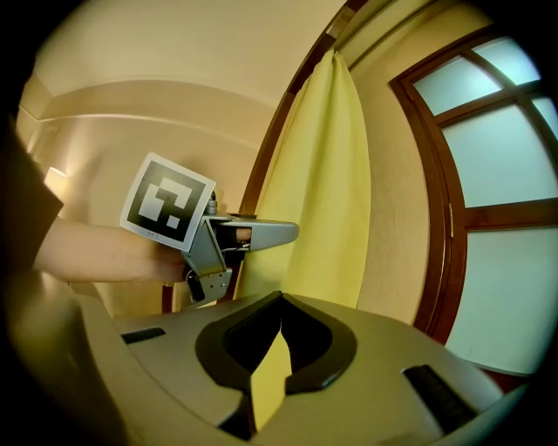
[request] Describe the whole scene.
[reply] A wide-angle view shows a room with pale walls, a yellow curtain, and a wood-framed window or door with frosted panes on the right. On the left, a bare arm reaches in with a grey device that has a black and white square marker on it. Grey and black gripper parts fill the bottom of the view.
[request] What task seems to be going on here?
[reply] Someone seems to be handling a second grey gripper device with a marker on it, but the exact task isn't clear.
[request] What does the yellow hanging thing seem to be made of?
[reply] Fabric
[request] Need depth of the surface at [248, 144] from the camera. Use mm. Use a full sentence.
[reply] The surface at [248, 144] lies at roughly 972 millimetres from the camera.
